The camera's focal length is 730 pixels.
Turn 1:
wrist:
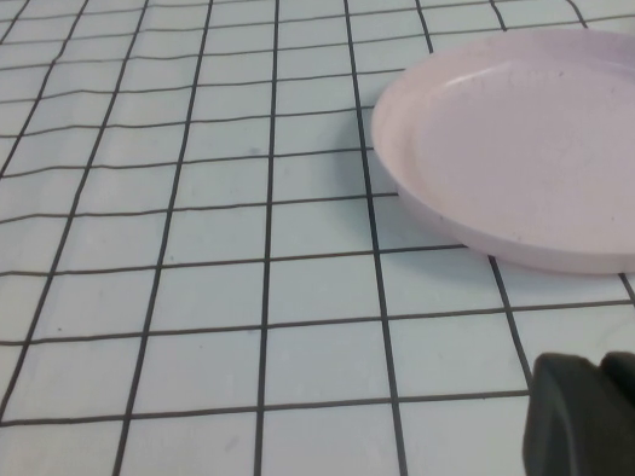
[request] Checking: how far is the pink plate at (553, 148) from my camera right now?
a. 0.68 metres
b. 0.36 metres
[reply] b
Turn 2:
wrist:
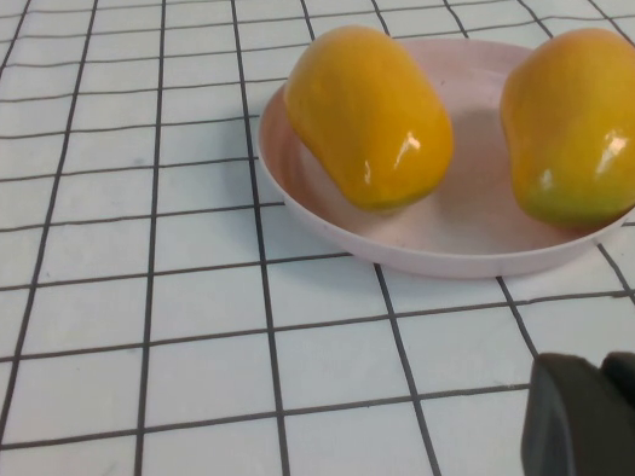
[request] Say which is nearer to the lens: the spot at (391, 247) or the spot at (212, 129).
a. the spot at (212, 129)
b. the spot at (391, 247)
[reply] b
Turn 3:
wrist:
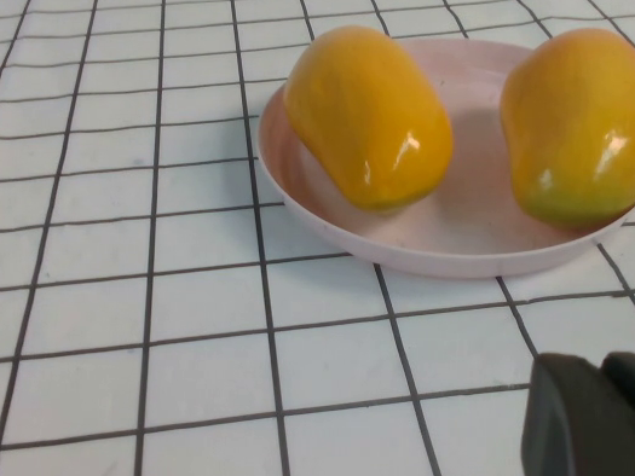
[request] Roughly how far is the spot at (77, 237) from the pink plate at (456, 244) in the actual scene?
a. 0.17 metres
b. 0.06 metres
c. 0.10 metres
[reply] a
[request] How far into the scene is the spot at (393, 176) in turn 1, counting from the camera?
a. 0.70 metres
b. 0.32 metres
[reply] b
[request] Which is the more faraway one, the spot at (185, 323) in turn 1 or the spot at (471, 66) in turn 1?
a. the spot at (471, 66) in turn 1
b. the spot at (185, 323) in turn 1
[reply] a
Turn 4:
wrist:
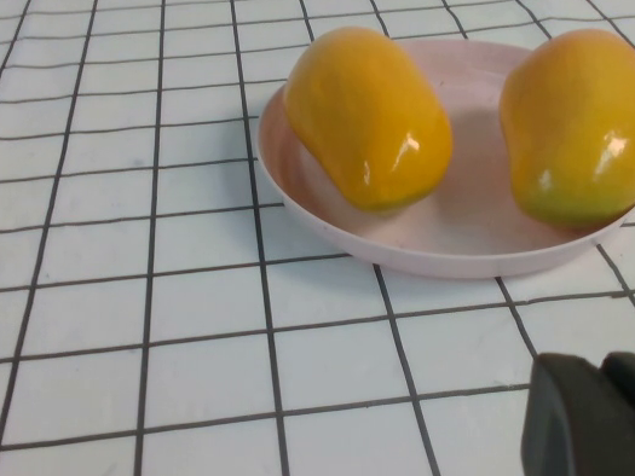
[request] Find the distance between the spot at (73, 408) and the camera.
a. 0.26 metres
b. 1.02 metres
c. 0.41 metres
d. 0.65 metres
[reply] a
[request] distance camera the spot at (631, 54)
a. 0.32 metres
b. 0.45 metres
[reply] a
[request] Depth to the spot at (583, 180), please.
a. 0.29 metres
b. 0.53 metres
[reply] a
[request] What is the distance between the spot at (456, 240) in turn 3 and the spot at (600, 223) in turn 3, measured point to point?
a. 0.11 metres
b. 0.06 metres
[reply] b
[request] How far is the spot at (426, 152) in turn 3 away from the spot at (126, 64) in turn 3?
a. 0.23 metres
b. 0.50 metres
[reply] a
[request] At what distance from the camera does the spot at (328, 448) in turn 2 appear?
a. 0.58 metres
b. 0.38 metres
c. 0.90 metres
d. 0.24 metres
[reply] d
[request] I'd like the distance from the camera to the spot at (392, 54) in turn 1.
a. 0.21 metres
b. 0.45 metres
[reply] b
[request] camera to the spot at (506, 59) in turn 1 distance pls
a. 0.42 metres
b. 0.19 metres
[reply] a
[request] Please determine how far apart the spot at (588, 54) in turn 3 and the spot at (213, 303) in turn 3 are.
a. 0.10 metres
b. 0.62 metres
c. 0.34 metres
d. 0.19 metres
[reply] d
